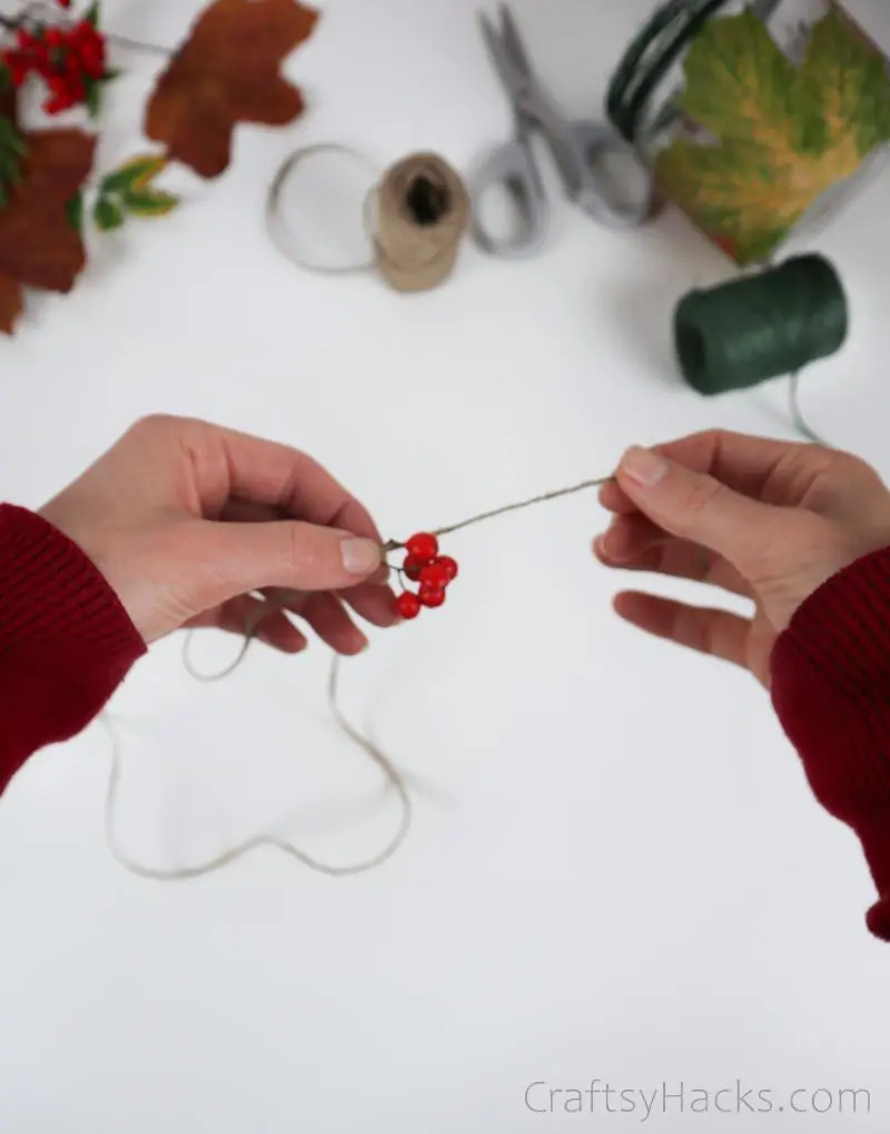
- Check the length of the green twine spool at (x=761, y=326).
Options: 1.8 centimetres | 3.8 centimetres | 7.8 centimetres
- 7.8 centimetres
- What is the depth value of the green twine spool at (x=761, y=326)?
Options: 37.0 centimetres | 142.4 centimetres | 72.6 centimetres
- 72.6 centimetres
- What's the actual width across the red berry sprig at (x=425, y=575)?
Options: 8.7 centimetres | 4.2 centimetres | 2.0 centimetres
- 2.0 centimetres
- Not the length, the width: how wide is the green twine spool at (x=761, y=326)?
Options: 2.5 centimetres | 4.6 centimetres | 8.5 centimetres | 1.3 centimetres
- 4.6 centimetres
- Estimate depth: the red berry sprig at (x=425, y=575).
Options: 110.1 centimetres | 63.3 centimetres
- 63.3 centimetres
